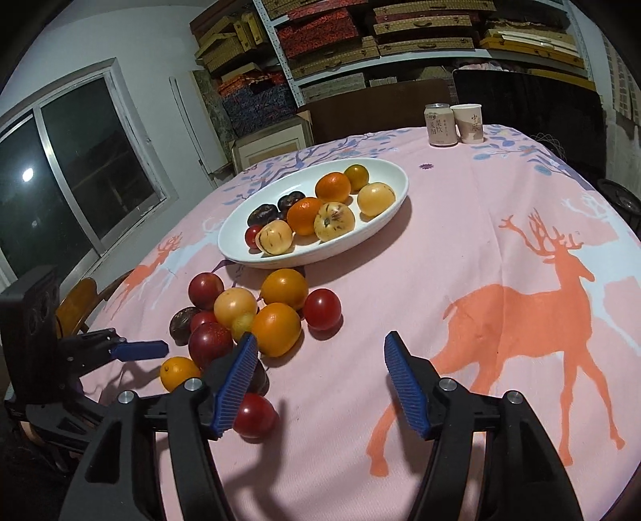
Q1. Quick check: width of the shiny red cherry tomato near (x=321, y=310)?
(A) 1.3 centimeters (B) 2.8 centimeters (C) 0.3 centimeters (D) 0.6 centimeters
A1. B

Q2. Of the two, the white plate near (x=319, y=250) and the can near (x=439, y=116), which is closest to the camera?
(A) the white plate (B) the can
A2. A

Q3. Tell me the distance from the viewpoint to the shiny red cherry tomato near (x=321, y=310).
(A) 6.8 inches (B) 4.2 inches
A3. A

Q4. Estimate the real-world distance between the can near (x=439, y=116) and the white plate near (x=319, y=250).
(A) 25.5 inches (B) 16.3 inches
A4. B

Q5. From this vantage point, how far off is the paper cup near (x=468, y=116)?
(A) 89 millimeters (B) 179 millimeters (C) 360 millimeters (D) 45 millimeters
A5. C

